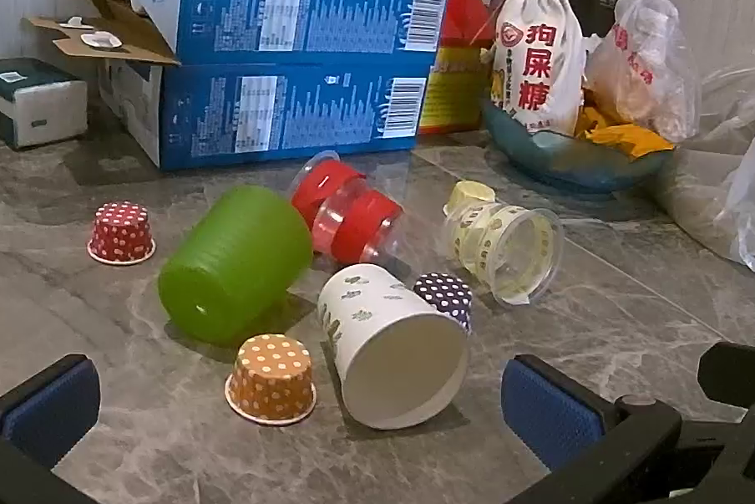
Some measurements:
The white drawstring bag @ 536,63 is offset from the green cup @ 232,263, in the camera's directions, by 291 mm to the right, 188 mm up and 270 mm forward.
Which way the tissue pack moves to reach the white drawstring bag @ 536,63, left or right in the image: right.
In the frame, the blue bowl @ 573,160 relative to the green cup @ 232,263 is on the right.
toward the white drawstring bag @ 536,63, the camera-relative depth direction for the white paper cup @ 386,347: farther
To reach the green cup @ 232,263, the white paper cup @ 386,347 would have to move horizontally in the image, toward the left.
